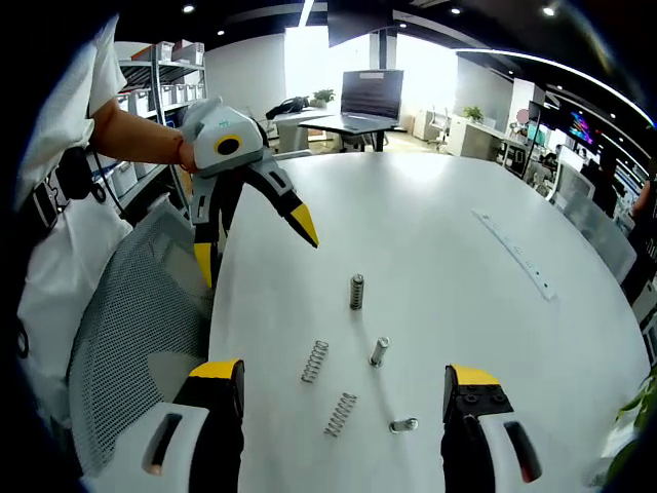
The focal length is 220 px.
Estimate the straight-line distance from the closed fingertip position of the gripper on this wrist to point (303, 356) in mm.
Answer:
130

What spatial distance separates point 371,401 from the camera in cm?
19.9

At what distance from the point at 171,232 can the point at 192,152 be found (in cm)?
14.1

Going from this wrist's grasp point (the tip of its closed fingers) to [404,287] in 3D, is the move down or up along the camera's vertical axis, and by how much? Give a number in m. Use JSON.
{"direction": "up", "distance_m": 0.025}

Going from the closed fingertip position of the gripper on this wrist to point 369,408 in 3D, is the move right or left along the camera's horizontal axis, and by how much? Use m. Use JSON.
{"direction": "right", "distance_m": 0.029}

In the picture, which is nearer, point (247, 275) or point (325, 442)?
point (325, 442)

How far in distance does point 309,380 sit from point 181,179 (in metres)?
2.197

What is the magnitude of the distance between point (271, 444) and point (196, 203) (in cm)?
27.1

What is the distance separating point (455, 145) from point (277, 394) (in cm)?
429.4

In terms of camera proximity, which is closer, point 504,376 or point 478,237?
point 504,376

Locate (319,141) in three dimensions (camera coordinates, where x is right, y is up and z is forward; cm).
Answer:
(-33.7, 218.6, 349.8)

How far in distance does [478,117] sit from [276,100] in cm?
396.5

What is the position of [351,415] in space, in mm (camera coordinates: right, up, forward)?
(14, -161, 188)

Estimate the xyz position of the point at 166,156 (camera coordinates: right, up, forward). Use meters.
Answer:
(-0.258, 0.159, 0.222)

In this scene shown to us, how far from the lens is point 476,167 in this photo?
28.81 inches

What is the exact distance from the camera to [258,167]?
22.4 cm

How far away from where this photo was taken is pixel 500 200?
0.531 m

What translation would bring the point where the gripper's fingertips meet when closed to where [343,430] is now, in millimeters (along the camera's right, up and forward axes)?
(1, -112, 50)

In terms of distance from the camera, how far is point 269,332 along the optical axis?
10.19 inches

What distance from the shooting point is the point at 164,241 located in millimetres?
262

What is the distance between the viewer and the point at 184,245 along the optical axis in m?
0.301

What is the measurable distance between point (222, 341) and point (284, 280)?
0.129 metres

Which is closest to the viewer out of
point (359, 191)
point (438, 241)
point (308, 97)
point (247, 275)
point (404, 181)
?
point (247, 275)

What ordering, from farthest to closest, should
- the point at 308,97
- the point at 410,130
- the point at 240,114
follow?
the point at 410,130, the point at 308,97, the point at 240,114

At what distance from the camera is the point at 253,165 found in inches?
8.77

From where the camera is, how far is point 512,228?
426 millimetres

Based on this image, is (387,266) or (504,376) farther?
(387,266)
